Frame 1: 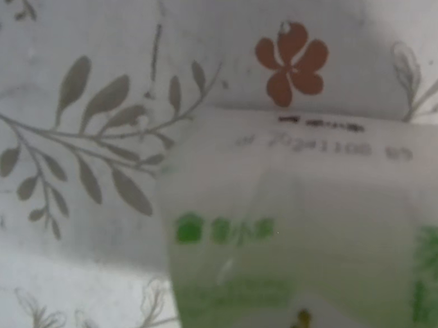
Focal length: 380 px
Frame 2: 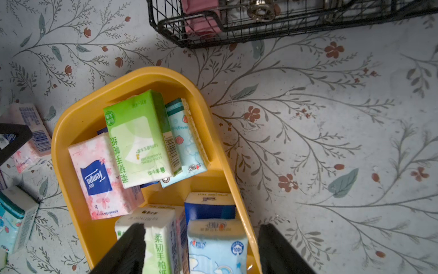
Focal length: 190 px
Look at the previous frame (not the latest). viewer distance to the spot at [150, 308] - 12.0 centimetres
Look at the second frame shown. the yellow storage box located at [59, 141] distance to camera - 17.7 centimetres
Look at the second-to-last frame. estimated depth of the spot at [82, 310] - 12.6 centimetres
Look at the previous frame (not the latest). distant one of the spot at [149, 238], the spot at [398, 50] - The spot at [149, 238]
